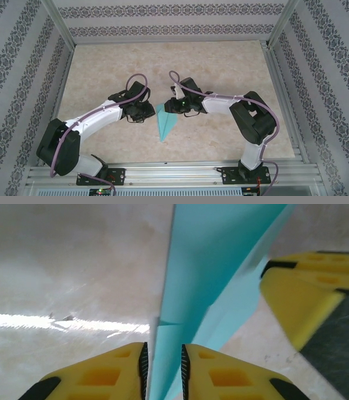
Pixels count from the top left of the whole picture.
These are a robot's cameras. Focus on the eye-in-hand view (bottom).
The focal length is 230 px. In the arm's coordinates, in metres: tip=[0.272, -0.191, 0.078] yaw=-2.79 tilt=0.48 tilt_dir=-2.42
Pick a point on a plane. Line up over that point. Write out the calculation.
Plane: at (208, 262)
Going straight down, the gripper lands at: (121, 296)
Error right in the picture ≈ 0.066 m
Error up in the picture ≈ 0.016 m
Picture right, in the arm's axes = (cos(yaw), sin(yaw)) = (cos(-2.79), sin(-2.79)) = (-0.939, -0.344)
Picture up, in the arm's axes = (-sin(yaw), cos(yaw)) = (0.344, -0.939)
Move = error right · picture right + error up · picture up = 0.066 · (-0.939, -0.344) + 0.016 · (0.344, -0.939) = (-0.056, -0.038) m
Goal = tip + move = (0.272, -0.191) + (-0.056, -0.038) = (0.216, -0.229) m
Distance to move = √((-0.056)² + (-0.038)²) = 0.068 m
Lined up before moving (within 0.02 m)? 0.068 ≥ 0.02, so no
